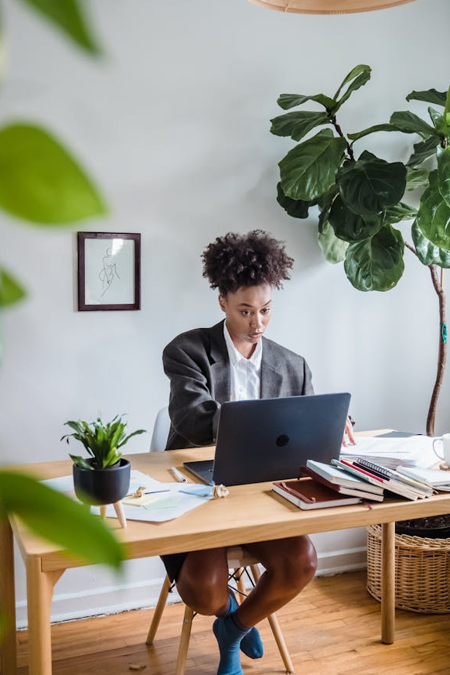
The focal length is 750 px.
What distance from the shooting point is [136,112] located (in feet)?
9.96

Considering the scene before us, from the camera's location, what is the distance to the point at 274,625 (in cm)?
248

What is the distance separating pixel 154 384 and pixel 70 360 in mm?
357

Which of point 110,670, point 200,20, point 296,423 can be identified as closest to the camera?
point 296,423

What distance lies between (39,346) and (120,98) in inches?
40.6

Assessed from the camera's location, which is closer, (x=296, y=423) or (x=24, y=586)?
(x=296, y=423)

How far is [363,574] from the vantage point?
3425mm

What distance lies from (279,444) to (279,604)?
2.03 ft

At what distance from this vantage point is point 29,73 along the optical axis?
2.88 metres

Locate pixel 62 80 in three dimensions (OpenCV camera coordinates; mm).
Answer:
(-629, -994, 2922)

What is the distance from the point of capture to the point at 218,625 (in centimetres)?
244

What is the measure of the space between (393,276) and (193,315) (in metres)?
0.84

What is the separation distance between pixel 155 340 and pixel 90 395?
339mm

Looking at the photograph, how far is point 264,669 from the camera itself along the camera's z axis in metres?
2.57

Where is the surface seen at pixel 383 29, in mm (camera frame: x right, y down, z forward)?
(722, -1400, 3383)

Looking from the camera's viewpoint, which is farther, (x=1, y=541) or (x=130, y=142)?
(x=130, y=142)

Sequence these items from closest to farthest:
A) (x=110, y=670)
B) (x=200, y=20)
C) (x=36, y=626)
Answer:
(x=36, y=626) → (x=110, y=670) → (x=200, y=20)

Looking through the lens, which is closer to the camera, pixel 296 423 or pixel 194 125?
pixel 296 423

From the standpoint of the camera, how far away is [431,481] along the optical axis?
198 cm

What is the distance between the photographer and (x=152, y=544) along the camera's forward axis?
164 centimetres

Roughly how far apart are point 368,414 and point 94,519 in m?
3.36

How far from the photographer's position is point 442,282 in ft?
11.2

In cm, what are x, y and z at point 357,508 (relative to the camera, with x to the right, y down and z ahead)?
(33, 42, 185)
